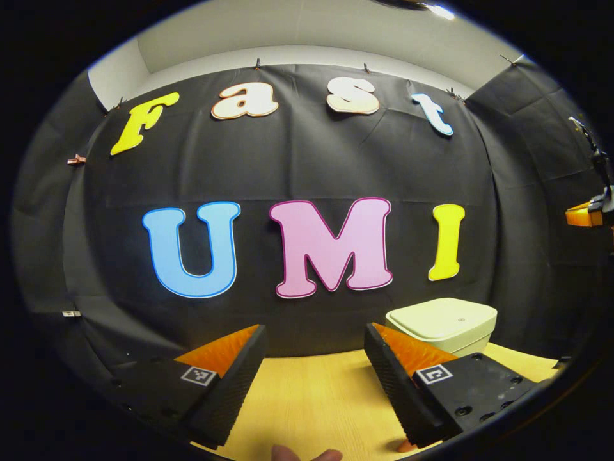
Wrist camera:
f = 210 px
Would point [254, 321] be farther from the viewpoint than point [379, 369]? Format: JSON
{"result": true}
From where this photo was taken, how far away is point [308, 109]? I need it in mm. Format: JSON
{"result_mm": 597}
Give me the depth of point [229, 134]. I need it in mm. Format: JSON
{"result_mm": 574}
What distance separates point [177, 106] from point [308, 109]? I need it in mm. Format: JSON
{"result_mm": 534}
